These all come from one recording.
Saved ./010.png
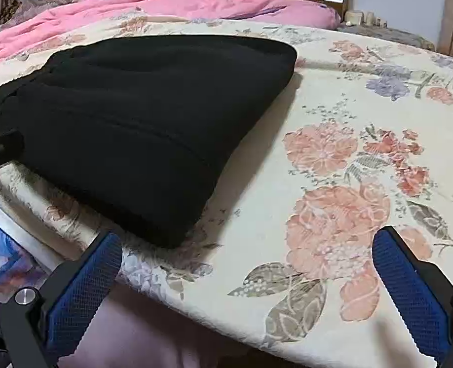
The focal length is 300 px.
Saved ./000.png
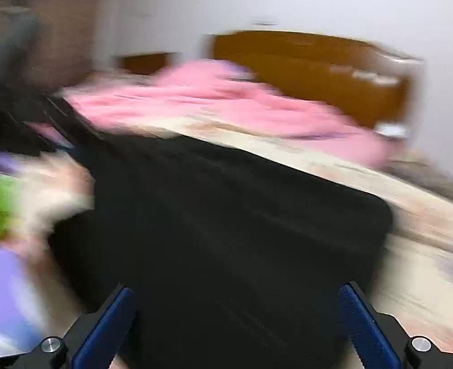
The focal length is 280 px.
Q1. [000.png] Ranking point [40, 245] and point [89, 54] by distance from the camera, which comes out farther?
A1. Point [89, 54]

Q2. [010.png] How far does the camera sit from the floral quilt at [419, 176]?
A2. About 22.3 cm

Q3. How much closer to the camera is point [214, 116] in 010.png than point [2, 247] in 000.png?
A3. 14.8 cm

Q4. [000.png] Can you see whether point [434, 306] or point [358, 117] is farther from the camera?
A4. Point [358, 117]

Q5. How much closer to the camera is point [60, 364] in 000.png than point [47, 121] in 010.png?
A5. 16.2 cm

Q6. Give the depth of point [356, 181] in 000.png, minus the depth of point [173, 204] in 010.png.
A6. 28.8 cm

